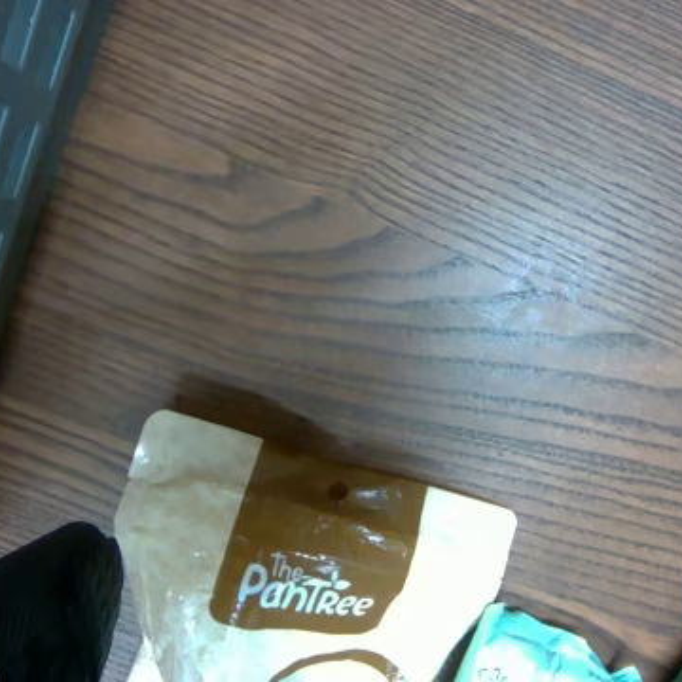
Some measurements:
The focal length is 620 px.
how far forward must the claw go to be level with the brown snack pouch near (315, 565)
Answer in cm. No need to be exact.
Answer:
About 10 cm.
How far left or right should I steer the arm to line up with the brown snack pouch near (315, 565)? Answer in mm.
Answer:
Left 32 mm.
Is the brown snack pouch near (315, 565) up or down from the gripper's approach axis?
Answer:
Down.
